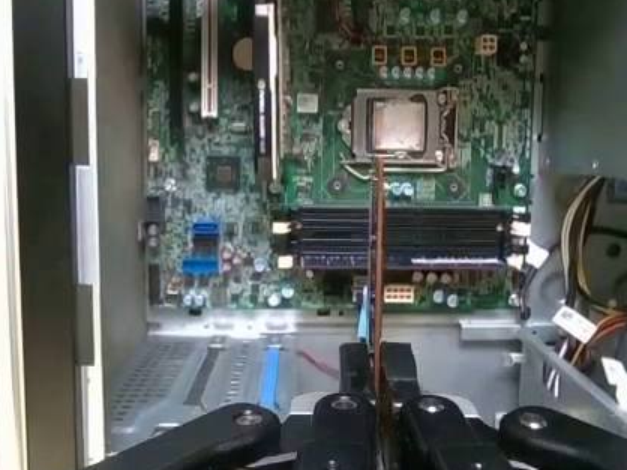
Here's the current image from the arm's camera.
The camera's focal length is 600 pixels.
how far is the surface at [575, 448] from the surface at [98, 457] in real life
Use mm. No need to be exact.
~197 mm

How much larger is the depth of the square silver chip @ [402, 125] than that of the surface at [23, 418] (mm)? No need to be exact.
~134 mm

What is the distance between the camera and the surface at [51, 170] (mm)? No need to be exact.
~219 mm

